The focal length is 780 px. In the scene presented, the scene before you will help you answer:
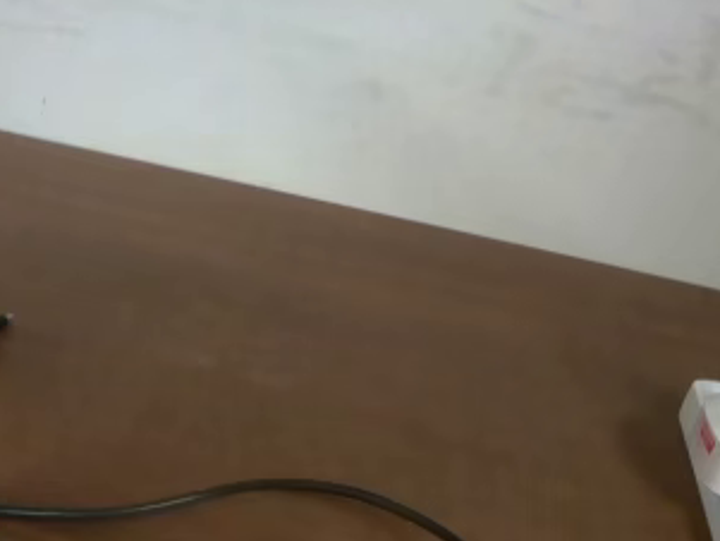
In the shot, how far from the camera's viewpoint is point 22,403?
362 millimetres

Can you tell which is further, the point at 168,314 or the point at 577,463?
the point at 168,314

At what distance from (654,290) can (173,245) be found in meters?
0.36

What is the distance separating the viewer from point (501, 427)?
0.41 m

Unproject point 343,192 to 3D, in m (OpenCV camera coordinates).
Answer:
(-0.014, -0.063, 0.636)

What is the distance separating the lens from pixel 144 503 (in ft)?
1.05

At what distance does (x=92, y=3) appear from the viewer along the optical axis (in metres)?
0.60

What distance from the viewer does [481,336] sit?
49.5 cm

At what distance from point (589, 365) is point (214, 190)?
1.046 feet

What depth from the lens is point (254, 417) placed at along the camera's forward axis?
0.38 meters

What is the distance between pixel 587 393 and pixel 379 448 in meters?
0.15

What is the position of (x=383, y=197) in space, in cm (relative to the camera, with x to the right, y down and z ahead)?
(1.9, -5.9, 63.2)

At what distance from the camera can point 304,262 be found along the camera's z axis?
541mm

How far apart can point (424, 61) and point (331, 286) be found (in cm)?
18.8

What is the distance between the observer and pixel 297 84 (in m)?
0.60

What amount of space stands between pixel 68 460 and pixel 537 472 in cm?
22.2

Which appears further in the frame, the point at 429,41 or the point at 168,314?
the point at 429,41

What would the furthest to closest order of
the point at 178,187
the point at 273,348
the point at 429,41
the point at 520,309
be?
the point at 178,187 > the point at 429,41 > the point at 520,309 > the point at 273,348

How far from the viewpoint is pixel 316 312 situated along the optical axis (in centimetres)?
48.4

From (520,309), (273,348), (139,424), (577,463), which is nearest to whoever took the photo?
(139,424)

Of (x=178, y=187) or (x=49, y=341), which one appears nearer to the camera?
(x=49, y=341)

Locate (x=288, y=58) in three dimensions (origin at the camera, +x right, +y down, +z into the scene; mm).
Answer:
(-55, -161, 596)

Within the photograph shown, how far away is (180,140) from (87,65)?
9.3cm
